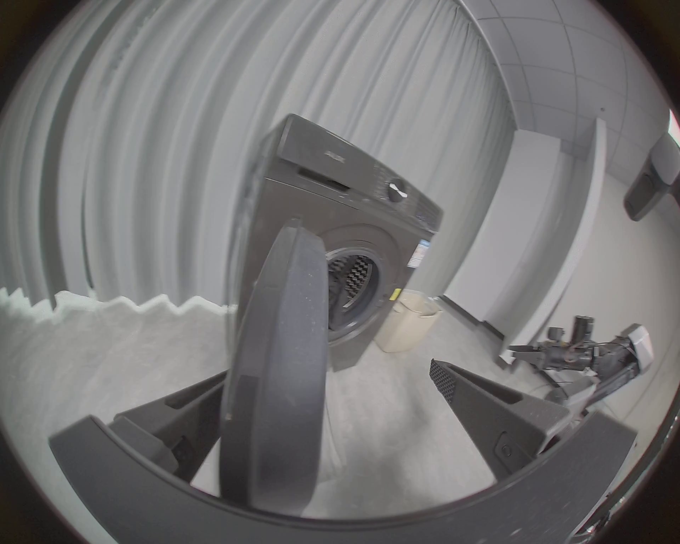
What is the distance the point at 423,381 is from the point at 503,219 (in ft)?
7.481

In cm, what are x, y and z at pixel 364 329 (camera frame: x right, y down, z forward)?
(10.3, 23.4, 71.5)

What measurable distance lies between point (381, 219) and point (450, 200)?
1.400 metres

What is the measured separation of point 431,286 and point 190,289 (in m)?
2.300

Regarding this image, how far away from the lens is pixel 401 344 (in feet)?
3.581

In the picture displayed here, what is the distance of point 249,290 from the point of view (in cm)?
38.4

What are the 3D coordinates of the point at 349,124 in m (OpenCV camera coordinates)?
(0.053, -0.718, 0.752)

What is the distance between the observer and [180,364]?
53.2 centimetres

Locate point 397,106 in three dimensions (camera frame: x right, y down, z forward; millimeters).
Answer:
(331, -915, 780)

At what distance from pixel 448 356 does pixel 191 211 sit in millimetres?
1891

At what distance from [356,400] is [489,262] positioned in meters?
2.402

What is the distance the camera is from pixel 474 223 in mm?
1885

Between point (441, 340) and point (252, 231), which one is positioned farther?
point (441, 340)

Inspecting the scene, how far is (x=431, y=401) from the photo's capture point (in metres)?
0.814

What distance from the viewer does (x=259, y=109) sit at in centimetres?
53.9

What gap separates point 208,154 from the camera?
54.9cm

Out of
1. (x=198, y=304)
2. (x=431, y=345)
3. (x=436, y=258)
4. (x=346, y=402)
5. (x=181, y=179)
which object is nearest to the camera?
(x=181, y=179)

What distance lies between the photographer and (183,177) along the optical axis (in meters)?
0.537

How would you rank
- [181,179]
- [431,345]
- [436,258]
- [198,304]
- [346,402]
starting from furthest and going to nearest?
[436,258], [431,345], [198,304], [346,402], [181,179]

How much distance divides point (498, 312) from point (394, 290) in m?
2.477

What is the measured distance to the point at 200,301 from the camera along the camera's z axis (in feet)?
2.785

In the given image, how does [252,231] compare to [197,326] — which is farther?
[197,326]

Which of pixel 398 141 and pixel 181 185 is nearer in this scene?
pixel 181 185
